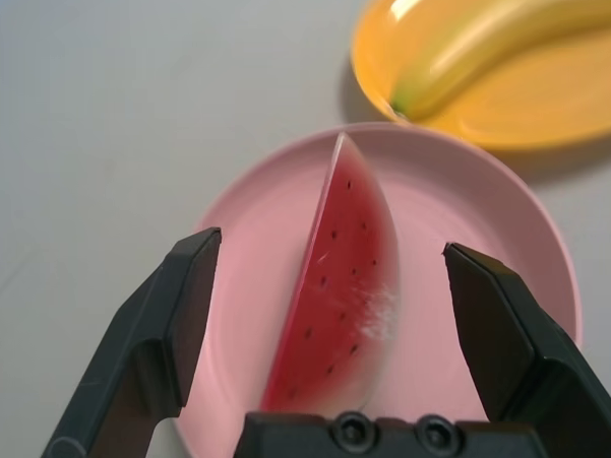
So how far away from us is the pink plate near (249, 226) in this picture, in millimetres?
Roughly 257 millimetres.
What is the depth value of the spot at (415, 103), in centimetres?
24.2 centimetres from the camera.
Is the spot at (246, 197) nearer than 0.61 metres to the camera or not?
Yes.
